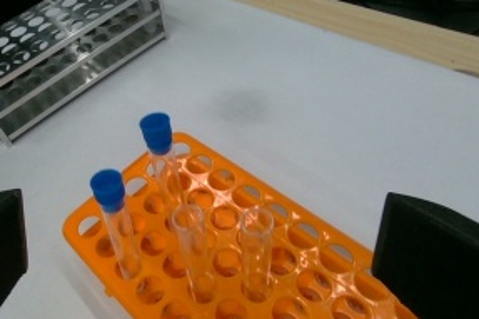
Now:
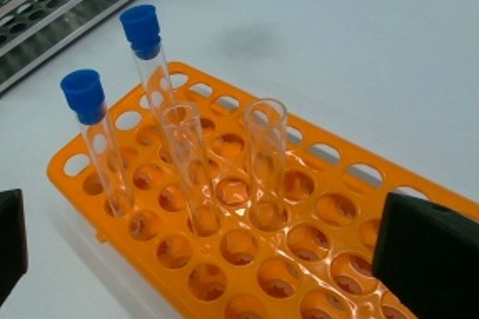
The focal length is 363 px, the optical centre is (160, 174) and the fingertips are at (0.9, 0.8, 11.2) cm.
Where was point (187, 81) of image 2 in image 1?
[190, 151]
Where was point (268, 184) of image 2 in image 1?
[258, 267]
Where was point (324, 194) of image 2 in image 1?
[304, 270]
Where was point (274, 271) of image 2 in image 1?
out of view
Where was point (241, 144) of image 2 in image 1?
[235, 214]
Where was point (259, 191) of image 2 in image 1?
[249, 269]
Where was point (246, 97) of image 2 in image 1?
[241, 173]
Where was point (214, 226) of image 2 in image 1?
[210, 294]
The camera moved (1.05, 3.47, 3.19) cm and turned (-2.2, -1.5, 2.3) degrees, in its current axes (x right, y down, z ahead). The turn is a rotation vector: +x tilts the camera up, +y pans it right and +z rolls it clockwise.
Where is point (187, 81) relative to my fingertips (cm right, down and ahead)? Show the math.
In image 1: (190, 151)
Lens distortion: small
Corrected for the turn = (190, 151) rotated by (2.2, 1.5, -2.3) degrees = (198, 136)
Parallax in y = 136 - 81 = 55 px
Pixels from centre = 136 - 174 = -38 px
Depth = (focal length * move down - pixels from centre * move ahead) / parallax = (363 * 3.47 - (-38) * 3.19) / 55 = (1259.61 - (-121.22)) / 55 = 1380.83 / 55 = 25.1 cm
Right of the camera = (x - centre x) * depth / focal length = (187 - 160) * 25.1 / 363 = 1.9 cm
Down from the camera = (y - centre y) * depth / focal length = (81 - 174) * 25.1 / 363 = -6.4 cm
From the fingertips = (right, down, depth) - fingertips = (1.9, -6.4, 25.1) - (0.9, 0.8, 11.2) = (1.0, -7.2, 13.9) cm
Between the fingers? no
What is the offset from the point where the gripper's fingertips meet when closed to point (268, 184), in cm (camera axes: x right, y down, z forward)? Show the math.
In image 1: (258, 267)
Lens distortion: small
Corrected for the turn = (258, 267) rotated by (2.2, 1.5, -2.3) degrees = (271, 249)
Parallax in y = 249 - 184 = 65 px
Pixels from centre = 249 - 174 = 75 px
Depth = (focal length * move down - pixels from centre * move ahead) / parallax = (363 * 3.47 - 75 * 3.19) / 65 = (1259.61 - 239.25) / 65 = 1020.36 / 65 = 15.7 cm
Right of the camera = (x - centre x) * depth / focal length = (268 - 160) * 15.7 / 363 = 4.7 cm
Down from the camera = (y - centre y) * depth / focal length = (184 - 174) * 15.7 / 363 = 0.4 cm
From the fingertips = (right, down, depth) - fingertips = (4.7, 0.4, 15.7) - (0.9, 0.8, 11.2) = (3.8, -0.4, 4.5) cm
Between the fingers? no
